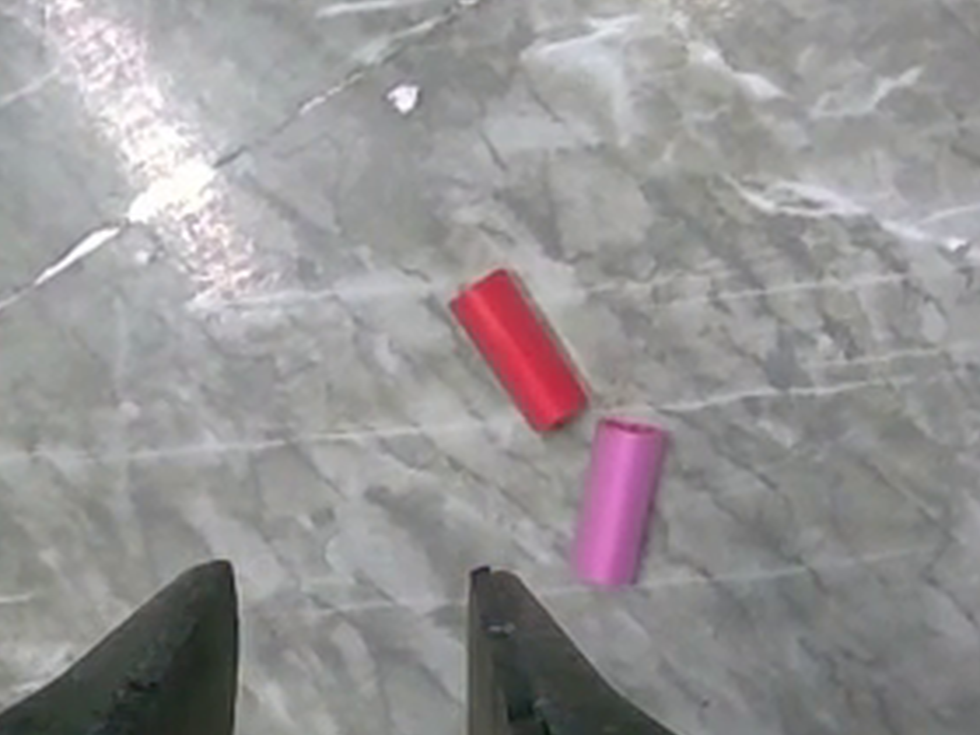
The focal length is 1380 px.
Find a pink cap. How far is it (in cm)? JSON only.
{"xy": [628, 453], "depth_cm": 25.6}
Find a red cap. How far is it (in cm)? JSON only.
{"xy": [495, 313], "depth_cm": 25.8}
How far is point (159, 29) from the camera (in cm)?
27.1
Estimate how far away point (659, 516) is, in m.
0.266
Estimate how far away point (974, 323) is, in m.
0.249
